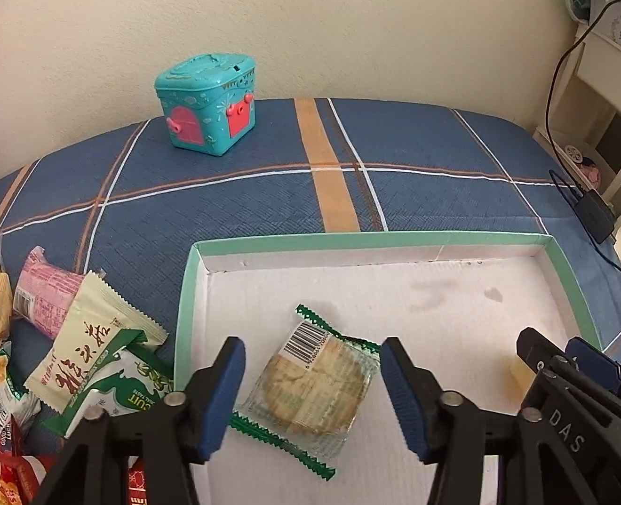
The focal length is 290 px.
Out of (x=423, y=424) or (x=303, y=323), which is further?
(x=303, y=323)

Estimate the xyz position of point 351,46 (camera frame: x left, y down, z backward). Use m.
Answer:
(-0.054, -0.274, -0.311)

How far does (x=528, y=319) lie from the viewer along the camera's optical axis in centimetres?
17.6

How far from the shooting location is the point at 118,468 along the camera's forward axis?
0.049 metres

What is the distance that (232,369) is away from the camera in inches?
3.78

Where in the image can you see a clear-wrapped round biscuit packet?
(312,388)

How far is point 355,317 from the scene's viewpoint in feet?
0.563

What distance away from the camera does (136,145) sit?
0.269 meters

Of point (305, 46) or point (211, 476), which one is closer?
point (211, 476)

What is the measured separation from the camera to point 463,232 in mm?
183

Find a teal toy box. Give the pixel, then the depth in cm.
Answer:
[209,104], 21.1 cm

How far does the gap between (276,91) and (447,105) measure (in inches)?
10.57

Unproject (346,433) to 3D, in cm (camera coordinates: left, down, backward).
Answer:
(-1.7, 8.4, -11.6)

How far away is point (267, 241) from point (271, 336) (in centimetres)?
5.6

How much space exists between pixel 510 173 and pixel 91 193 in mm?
472

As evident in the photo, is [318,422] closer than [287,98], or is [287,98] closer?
[318,422]

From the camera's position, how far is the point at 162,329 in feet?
0.500

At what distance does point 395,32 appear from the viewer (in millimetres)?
297

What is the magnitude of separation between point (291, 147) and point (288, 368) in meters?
0.205
